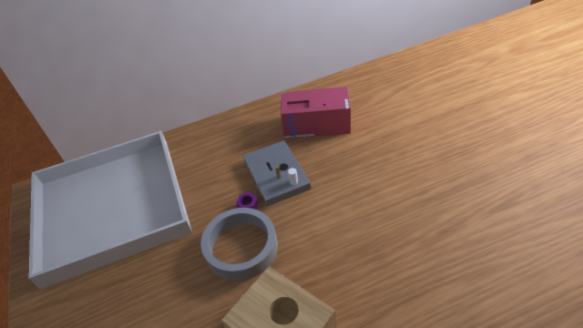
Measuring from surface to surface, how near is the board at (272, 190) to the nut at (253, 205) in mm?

roughly 8 mm

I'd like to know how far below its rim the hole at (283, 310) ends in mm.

roughly 24 mm

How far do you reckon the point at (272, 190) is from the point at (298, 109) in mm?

roughly 136 mm

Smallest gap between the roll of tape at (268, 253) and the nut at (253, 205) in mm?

roughly 6 mm

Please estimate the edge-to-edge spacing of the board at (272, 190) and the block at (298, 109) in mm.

roughly 18 mm

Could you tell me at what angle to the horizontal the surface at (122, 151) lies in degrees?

roughly 89 degrees

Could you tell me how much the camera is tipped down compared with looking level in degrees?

roughly 46 degrees

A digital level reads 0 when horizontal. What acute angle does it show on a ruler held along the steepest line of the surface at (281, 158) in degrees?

roughly 0 degrees

